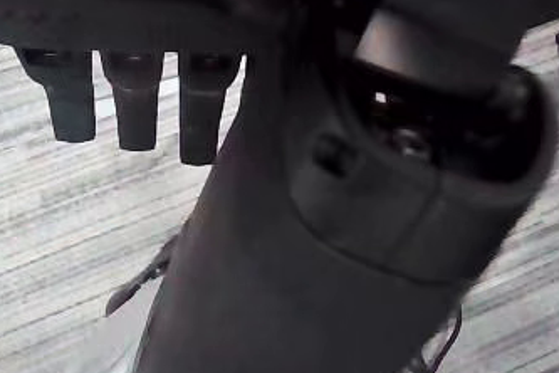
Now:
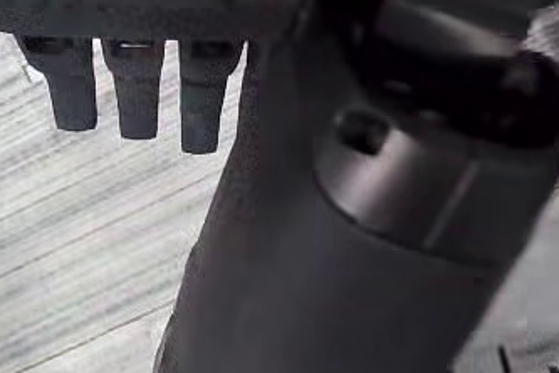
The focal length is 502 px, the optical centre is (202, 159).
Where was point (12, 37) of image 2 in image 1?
moved
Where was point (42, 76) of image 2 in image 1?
moved
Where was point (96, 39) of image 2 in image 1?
on the gripper
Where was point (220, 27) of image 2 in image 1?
on the gripper
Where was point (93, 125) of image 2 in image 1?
on the gripper
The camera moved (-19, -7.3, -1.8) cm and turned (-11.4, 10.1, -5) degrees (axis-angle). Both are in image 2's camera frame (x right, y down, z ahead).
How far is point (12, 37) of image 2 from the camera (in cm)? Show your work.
Same point in image 1: it moved, so can't triangulate
Depth ~ 5.1 cm
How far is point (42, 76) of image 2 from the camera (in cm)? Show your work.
Same point in image 1: it moved, so can't triangulate
Depth ~ 5.0 cm
